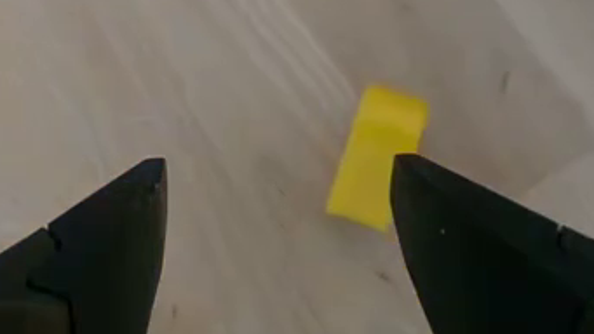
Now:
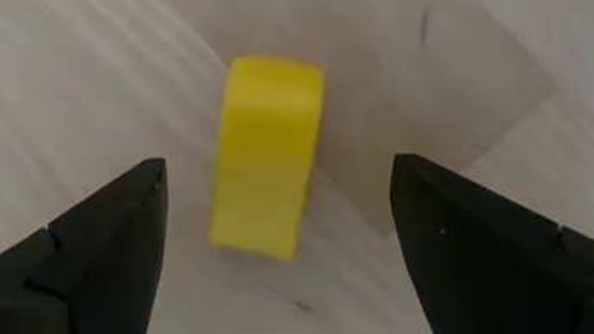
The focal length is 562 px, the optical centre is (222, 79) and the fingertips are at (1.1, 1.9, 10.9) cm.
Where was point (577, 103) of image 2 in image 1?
out of view
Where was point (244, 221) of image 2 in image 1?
[355, 200]
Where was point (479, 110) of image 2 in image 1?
[539, 150]
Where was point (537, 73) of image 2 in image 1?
[586, 130]
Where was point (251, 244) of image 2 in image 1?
[357, 217]
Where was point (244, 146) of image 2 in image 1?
[363, 148]
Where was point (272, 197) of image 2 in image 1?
[378, 186]
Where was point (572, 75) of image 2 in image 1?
out of view
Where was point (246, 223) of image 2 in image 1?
[355, 202]
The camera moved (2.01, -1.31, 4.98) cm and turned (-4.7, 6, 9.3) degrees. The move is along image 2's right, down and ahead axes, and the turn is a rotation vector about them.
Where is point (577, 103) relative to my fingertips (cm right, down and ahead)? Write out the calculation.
Same point in image 1: out of view, so can't triangulate
Depth ≈ 11.5 cm
Right of the camera = (x - centre x) * depth / focal length = (577 - 222) * 11.5 / 562 = 7.3 cm
Down from the camera = (y - centre y) * depth / focal length = (103 - 79) * 11.5 / 562 = 0.5 cm
Offset = (right, down, depth) - fingertips = (7.3, 0.5, 11.5) - (1.1, 1.9, 10.9) = (6.2, -1.4, 0.6) cm
If I closed now, would that point be between the fingertips? no
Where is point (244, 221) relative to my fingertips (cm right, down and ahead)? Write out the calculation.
Same point in image 1: (355, 200)
Lens distortion: small
With the camera's turn undone = (355, 200) rotated by (4.7, -6, -9.3) degrees = (307, 133)
Disparity in y = 133 - 221 = -88 px
Pixels from centre = 133 - 79 = 54 px
Depth = (focal length * move down - pixels from centre * move ahead) / disparity = (562 * (-1.31) - 54 * 4.98) / (-88) = (-736.22 - 268.92) / (-88) = -1005.14 / (-88) = 11.4 cm
Right of the camera = (x - centre x) * depth / focal length = (244 - 222) * 11.4 / 562 = 0.4 cm
Down from the camera = (y - centre y) * depth / focal length = (221 - 79) * 11.4 / 562 = 2.9 cm
Offset = (right, down, depth) - fingertips = (0.4, 2.9, 11.4) - (1.1, 1.9, 10.9) = (-0.7, 1.0, 0.5) cm
If I closed now, would that point be between the fingertips? maybe
